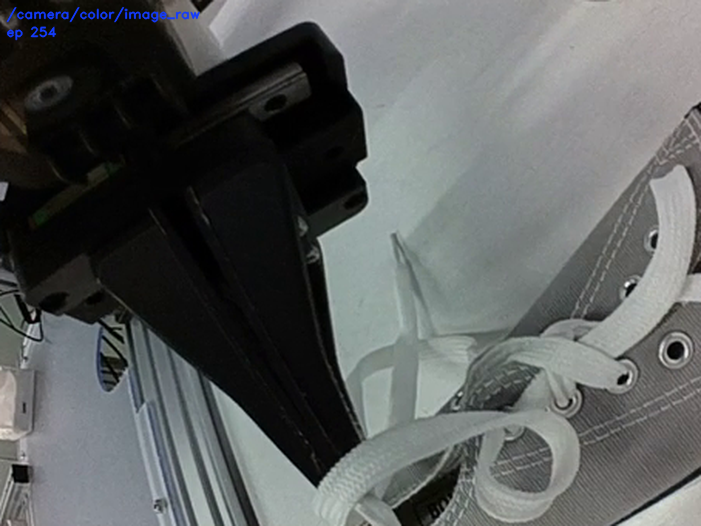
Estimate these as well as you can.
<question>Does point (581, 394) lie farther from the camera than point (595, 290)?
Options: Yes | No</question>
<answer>No</answer>
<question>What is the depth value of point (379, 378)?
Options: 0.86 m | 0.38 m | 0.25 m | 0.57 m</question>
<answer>0.25 m</answer>
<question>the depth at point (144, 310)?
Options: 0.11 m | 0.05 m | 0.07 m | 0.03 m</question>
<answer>0.11 m</answer>
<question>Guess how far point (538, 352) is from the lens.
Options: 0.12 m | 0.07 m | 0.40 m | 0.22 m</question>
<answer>0.12 m</answer>
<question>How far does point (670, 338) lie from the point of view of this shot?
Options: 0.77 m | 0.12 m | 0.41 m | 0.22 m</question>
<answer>0.12 m</answer>
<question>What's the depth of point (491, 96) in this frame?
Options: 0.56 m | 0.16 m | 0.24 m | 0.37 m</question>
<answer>0.24 m</answer>
